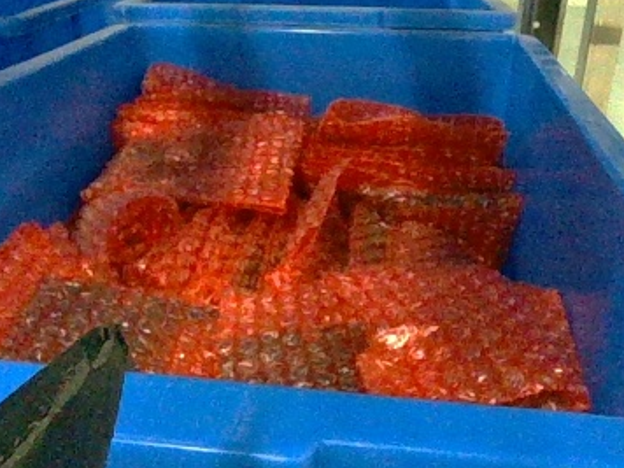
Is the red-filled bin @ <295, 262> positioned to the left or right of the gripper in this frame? My answer: left.
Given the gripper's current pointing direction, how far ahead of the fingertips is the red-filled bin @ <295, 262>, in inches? 8.4 inches forward.
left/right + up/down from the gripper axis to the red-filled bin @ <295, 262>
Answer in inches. Move 1.4 inches left and 5.5 inches down.
